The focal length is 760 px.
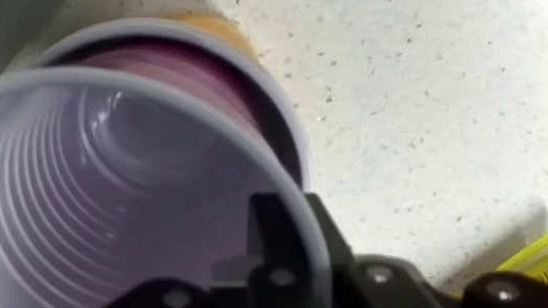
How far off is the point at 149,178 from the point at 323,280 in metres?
0.12

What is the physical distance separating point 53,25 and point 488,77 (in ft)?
0.59

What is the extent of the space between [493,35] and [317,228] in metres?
0.20

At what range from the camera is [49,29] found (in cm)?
31.5

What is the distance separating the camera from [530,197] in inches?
13.32

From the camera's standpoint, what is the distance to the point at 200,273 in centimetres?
21.9

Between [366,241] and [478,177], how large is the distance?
0.176ft

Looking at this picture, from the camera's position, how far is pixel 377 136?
0.33m

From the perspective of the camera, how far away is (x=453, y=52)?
0.32 metres

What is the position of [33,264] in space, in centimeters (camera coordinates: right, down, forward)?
(-6.6, 3.0, 20.0)

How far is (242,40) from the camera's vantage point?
30.7cm

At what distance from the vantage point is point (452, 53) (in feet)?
1.04

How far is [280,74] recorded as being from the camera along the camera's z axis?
322 millimetres

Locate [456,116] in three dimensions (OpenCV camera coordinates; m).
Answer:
(0.073, -0.015, 0.327)

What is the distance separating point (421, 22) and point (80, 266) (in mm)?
173

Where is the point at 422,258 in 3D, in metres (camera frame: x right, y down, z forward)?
(0.064, 0.047, 0.349)

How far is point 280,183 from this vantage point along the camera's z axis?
0.15 m

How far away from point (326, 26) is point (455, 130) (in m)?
0.07
